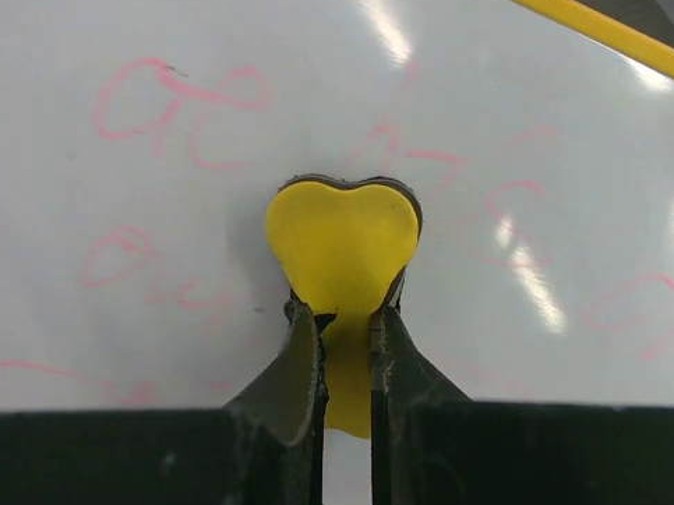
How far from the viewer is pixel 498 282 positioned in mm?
145

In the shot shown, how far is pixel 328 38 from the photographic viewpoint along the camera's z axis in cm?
13.4

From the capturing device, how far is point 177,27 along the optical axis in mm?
142

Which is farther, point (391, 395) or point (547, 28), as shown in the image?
point (547, 28)

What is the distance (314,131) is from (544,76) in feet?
0.190

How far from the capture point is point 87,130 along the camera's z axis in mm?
153

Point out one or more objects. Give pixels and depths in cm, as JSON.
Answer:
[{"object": "yellow heart-shaped eraser", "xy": [342, 240], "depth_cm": 13.0}]

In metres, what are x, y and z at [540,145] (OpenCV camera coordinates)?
(0.050, -0.026, 0.131)

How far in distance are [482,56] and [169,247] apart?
0.323ft

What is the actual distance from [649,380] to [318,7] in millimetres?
130

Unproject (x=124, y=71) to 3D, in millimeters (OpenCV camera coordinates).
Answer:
(-56, -48, 147)

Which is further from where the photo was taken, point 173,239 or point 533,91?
point 173,239

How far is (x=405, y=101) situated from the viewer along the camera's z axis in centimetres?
13.6

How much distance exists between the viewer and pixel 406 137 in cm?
13.8

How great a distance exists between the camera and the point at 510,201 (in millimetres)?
137

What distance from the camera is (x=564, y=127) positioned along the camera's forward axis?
0.421ft

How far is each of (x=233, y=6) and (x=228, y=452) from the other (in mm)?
129

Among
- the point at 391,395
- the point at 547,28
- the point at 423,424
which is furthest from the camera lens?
the point at 547,28
